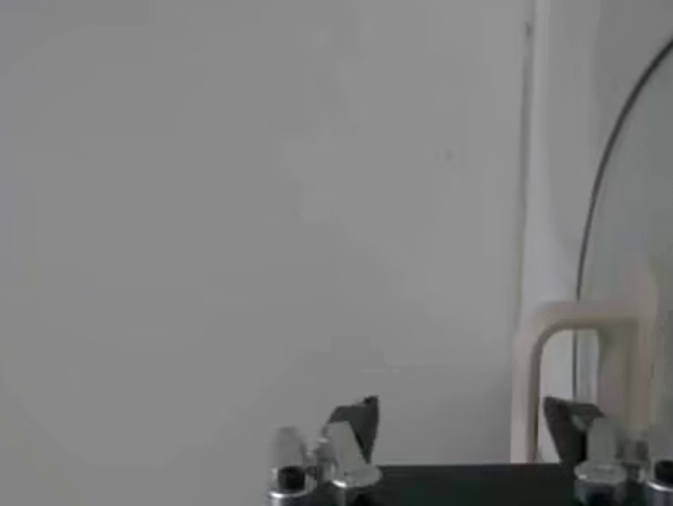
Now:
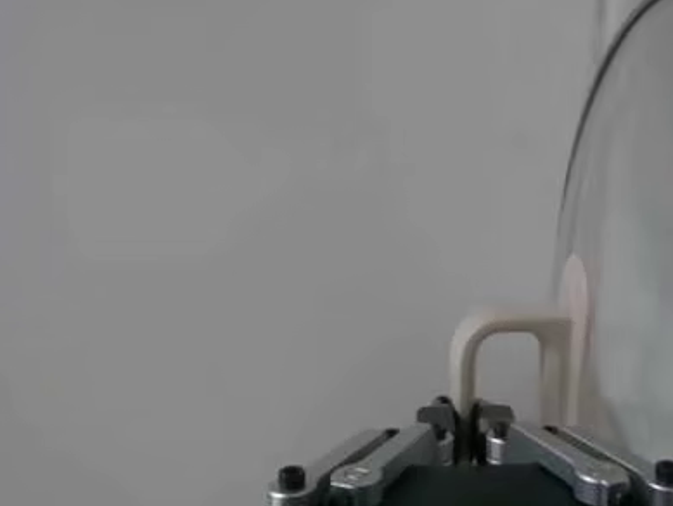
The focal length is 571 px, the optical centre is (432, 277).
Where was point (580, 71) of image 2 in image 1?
[509, 88]
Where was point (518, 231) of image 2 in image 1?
[446, 247]
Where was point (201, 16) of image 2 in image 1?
[114, 16]
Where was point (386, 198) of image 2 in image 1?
[311, 211]
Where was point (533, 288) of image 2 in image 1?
[462, 304]
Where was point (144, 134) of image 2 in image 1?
[52, 137]
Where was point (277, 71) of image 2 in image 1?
[197, 77]
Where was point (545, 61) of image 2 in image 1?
[474, 77]
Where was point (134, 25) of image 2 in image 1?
[40, 21]
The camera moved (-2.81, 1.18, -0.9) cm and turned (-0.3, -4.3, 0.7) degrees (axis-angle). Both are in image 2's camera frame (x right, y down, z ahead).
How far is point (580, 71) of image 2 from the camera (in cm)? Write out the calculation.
Same point in image 1: (509, 88)
Lens distortion: small
Without the rotation = (509, 88) rotated by (0.3, 4.3, -0.7) degrees = (551, 81)
Disparity in x = 551 - 580 = -29 px
Pixels from centre = 551 - 432 = 119 px
Depth = (focal length * move right - pixels from centre * move ahead) / disparity = (571 * (-2.81) - 119 * (-0.9)) / (-29) = (-1604.51 - (-107.1)) / (-29) = -1497.41 / (-29) = 51.6 cm
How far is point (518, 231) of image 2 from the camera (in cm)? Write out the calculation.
Same point in image 1: (446, 247)
Lens distortion: small
Without the rotation = (446, 247) rotated by (0.3, 4.3, -0.7) degrees = (489, 243)
Disparity in x = 489 - 518 = -29 px
Pixels from centre = 489 - 432 = 57 px
Depth = (focal length * move right - pixels from centre * move ahead) / disparity = (571 * (-2.81) - 57 * (-0.9)) / (-29) = (-1604.51 - (-51.3)) / (-29) = -1553.21 / (-29) = 53.6 cm
